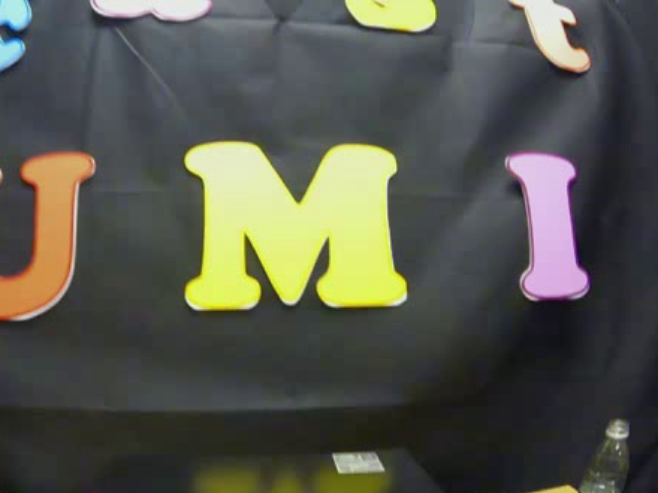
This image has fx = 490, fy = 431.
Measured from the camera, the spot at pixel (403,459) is 431 mm away.
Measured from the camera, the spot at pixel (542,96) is 832 mm away.
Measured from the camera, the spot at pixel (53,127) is 658 mm away.
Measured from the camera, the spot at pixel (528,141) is 807 mm away.
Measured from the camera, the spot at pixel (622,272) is 819 mm away.
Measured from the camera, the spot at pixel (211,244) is 681 mm away.
